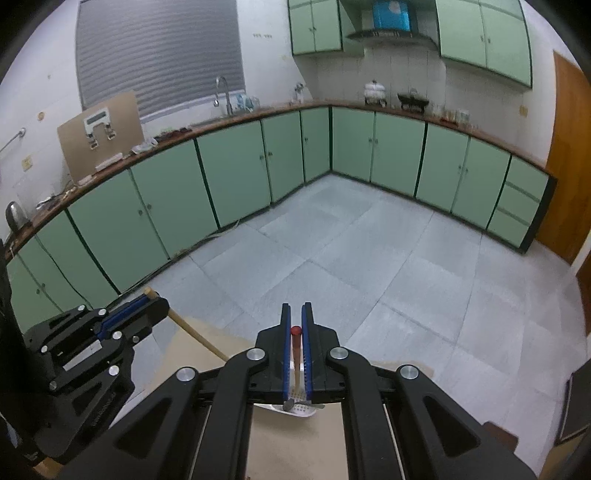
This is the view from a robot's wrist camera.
In this image, the depth of the surface at (201, 122) is roughly 152 cm.
A string stretched from the surface at (176, 149) to the surface at (201, 122) would measure 63 cm.
Measured from the camera, the closer of the surface at (176, 149) and the surface at (312, 161) is the surface at (176, 149).
Between the surface at (365, 78) and the surface at (113, 284), the lens is nearest to the surface at (113, 284).
As the crow flies, the surface at (330, 252) to the surface at (248, 69) is 185 cm.
The surface at (113, 284) and the surface at (365, 78) are 292 cm apart.
